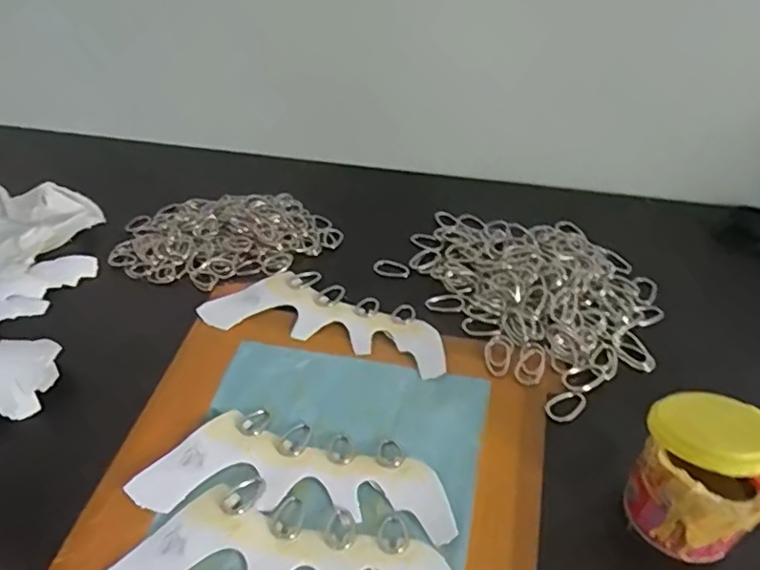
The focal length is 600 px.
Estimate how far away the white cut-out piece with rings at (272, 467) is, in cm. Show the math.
Endpoints: (125, 483), (456, 522)
Actual span ≈ 23.4 cm
Apparent span = √((456 - 125)² + (522 - 483)²) = 333 px
Depth = focal length · actual span / apparent span = 600 · 23.4 / 333 = 42.2 cm
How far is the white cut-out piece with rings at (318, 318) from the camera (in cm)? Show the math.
Endpoints: (198, 307), (446, 366)
Actual span ≈ 22.4 cm
Apparent span = √((446 - 198)² + (366 - 307)²) = 255 px
Depth = focal length · actual span / apparent span = 600 · 22.4 / 255 = 52.7 cm
